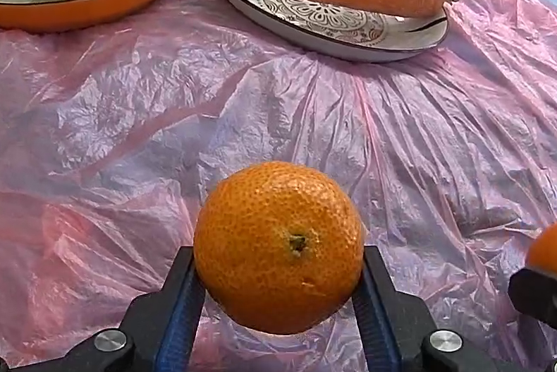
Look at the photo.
Tell me whether the bumpy orange at (278,236) has to head closer to the camera or farther from the camera to reach the white patterned plate at (328,22). Return JSON. Answer: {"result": "farther"}
Taking the bumpy orange at (278,236) as reference, does the orange plate at (34,6) lie to the right or left of it in the picture? Return JSON. Answer: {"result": "left"}
Reply with right or left: which side of the orange plate at (34,6) is the white patterned plate at (328,22) on in the image? Return JSON. Answer: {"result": "right"}
Would you say the bumpy orange at (278,236) is narrower than 0.055 m? Return JSON. Answer: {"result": true}
